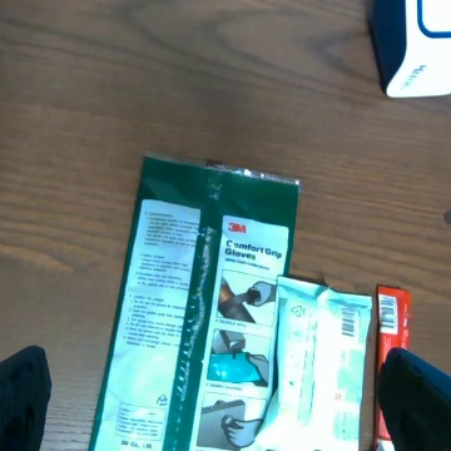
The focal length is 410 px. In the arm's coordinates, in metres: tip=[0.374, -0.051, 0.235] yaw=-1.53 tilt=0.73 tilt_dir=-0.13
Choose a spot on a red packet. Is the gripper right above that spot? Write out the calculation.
Red packet: at (392, 296)
Going straight down, the gripper lands at: (165, 344)
Error right in the picture ≈ 0.198 m
Error up in the picture ≈ 0.041 m
Picture right, in the arm's axes = (cos(yaw), sin(yaw)) = (cos(-1.53), sin(-1.53)) = (0.041, -0.999)
Picture up, in the arm's axes = (-sin(yaw), cos(yaw)) = (0.999, 0.041)
Move = error right × picture right + error up × picture up = 0.198 × (0.041, -0.999) + 0.041 × (0.999, 0.041) = (0.049, -0.196) m
Target = tip + move = (0.374, -0.051) + (0.049, -0.196) = (0.423, -0.247) m
Distance to move = √(0.049² + (-0.196)²) = 0.202 m
Lined up (within 0.02 m)? 0.202 ≥ 0.02, so no
